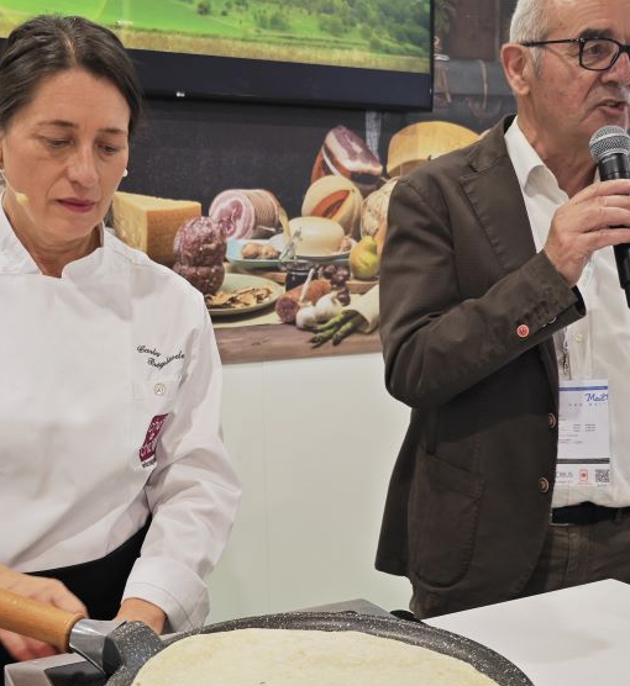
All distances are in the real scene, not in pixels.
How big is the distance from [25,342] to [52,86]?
16.3 inches

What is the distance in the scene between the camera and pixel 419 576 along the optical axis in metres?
1.91

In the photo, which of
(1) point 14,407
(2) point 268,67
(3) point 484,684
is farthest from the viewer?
(2) point 268,67

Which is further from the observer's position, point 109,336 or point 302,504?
point 302,504

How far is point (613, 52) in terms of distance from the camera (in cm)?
184

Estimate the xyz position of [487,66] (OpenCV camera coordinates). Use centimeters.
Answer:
(64, -103, 369)

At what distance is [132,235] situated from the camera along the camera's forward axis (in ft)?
9.90

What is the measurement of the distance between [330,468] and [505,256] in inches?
67.4

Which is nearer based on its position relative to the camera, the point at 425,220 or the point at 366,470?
the point at 425,220

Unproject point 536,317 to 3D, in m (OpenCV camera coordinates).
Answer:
(0.37, -0.04, 1.65)

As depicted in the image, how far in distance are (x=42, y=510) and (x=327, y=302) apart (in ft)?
6.51

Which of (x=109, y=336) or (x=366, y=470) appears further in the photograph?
(x=366, y=470)

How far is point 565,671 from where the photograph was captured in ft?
3.69

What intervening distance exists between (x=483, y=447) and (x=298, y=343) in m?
1.56

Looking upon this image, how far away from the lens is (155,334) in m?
1.69

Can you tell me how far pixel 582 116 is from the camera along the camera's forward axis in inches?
73.5

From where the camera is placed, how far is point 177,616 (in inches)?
56.3

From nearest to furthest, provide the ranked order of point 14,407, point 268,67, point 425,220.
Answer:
point 14,407 < point 425,220 < point 268,67

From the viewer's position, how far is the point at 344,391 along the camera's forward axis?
11.3ft

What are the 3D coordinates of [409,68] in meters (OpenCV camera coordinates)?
(0.33, -0.97, 3.47)

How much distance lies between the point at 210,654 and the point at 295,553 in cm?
251

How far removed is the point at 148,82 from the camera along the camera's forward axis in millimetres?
2954

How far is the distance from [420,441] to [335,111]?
5.79 feet
